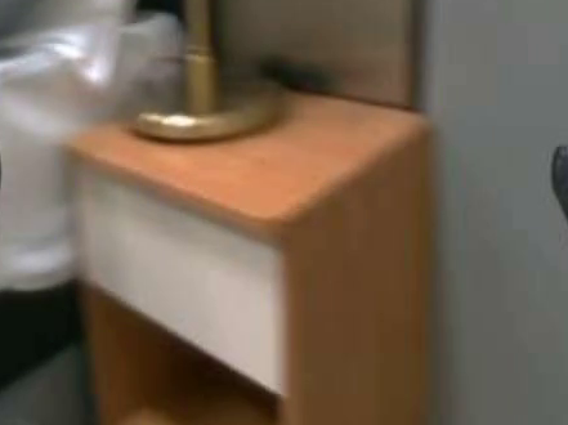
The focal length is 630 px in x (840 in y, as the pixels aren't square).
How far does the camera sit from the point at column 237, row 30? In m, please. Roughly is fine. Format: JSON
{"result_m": 0.96}
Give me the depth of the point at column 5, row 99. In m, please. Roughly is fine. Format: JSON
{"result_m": 0.77}
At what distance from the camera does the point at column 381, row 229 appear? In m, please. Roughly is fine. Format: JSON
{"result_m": 0.74}
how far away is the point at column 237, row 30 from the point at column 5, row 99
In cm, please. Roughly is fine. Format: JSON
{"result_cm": 36}
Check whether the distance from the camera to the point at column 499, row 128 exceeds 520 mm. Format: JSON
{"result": true}
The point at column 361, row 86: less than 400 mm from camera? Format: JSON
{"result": false}
